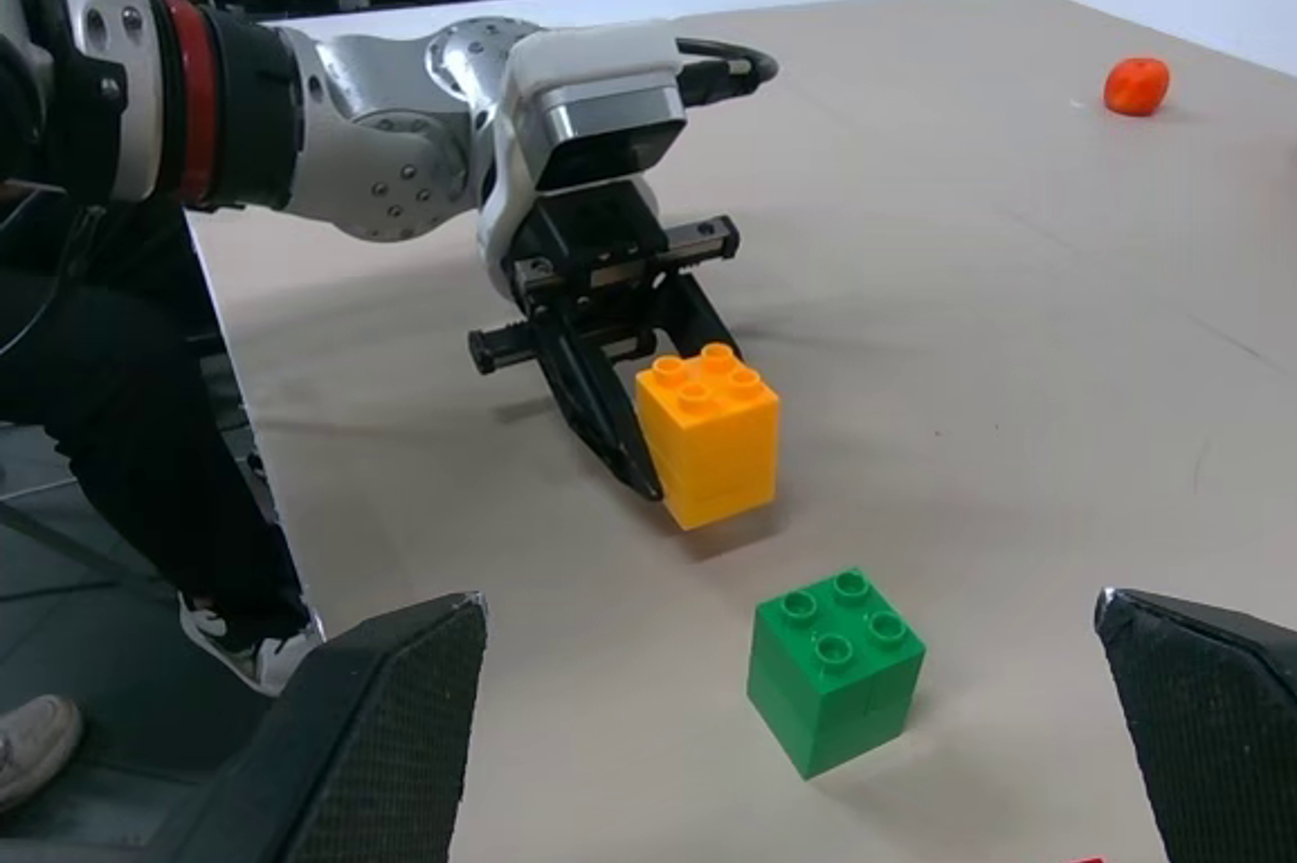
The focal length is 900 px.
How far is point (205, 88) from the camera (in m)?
0.26
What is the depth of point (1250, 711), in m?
0.07
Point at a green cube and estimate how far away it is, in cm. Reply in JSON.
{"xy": [837, 659], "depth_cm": 20.7}
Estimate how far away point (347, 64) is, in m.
0.29
